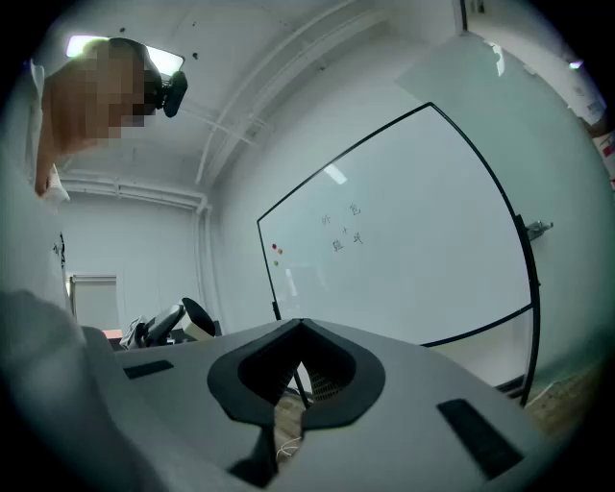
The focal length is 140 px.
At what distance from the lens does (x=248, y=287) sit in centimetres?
171.6

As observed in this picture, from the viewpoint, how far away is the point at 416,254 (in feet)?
1.456

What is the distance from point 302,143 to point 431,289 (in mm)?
1571

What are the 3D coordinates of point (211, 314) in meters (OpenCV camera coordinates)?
(-1.363, 1.003, 1.747)

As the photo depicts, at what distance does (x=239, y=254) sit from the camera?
186.4cm

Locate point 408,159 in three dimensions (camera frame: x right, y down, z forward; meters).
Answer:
(0.405, -0.341, 0.451)

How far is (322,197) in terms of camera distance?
0.693 meters

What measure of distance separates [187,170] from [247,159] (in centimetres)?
113.6

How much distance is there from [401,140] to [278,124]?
1780 mm

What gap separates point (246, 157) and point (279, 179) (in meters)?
1.060

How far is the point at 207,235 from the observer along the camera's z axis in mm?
2098

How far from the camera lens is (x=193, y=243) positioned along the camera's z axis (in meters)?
1.911

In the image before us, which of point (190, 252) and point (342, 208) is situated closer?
point (342, 208)

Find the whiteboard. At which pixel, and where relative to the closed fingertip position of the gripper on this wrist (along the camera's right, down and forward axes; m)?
[423, 251], offset (0.420, -0.031, 0.323)

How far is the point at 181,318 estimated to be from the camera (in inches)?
7.36

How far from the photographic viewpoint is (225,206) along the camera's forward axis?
2.269 m

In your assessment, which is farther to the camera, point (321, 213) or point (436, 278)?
point (321, 213)

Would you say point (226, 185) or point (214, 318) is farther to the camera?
point (226, 185)
